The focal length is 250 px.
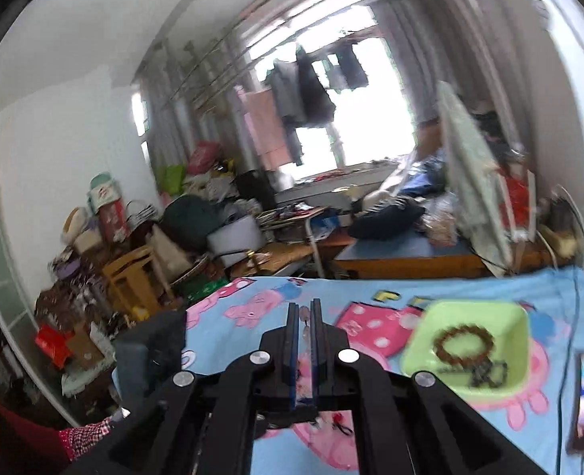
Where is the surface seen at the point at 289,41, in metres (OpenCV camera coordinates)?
(-0.042, -1.613, 1.543)

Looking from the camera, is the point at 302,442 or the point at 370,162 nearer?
the point at 302,442

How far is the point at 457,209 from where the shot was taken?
19.43 inches

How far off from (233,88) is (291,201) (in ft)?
4.504

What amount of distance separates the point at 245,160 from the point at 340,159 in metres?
1.048

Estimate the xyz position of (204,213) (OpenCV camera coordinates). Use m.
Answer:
(-0.712, -0.198, 1.898)

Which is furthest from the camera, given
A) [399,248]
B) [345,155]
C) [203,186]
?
[203,186]

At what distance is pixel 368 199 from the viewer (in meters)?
1.307

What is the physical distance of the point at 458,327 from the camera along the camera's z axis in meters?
0.308

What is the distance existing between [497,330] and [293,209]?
189.9 cm

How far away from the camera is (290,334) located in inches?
3.36

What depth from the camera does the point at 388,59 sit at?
4.646 feet

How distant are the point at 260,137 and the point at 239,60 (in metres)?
1.007

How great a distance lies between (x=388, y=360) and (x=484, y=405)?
0.176 meters

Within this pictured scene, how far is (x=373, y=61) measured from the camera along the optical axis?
1.511 metres

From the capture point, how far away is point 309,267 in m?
1.932

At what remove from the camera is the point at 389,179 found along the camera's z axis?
65.01 inches

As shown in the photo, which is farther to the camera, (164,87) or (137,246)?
(164,87)

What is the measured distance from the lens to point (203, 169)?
250.8 centimetres

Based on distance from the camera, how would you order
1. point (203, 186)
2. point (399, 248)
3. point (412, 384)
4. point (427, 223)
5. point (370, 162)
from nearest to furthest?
point (412, 384)
point (427, 223)
point (399, 248)
point (370, 162)
point (203, 186)

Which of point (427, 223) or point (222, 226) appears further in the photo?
point (222, 226)

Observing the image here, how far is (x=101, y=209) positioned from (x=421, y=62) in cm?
276.8

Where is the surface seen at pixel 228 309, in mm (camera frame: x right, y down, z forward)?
(-187, 207, 680)
